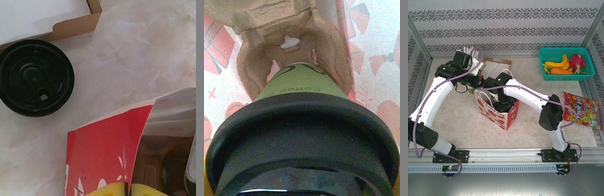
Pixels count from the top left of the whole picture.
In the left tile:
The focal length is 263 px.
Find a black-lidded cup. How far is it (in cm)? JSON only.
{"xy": [34, 76], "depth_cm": 31.8}
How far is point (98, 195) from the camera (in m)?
0.08
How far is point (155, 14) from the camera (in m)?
0.40
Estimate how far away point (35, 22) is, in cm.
32.7
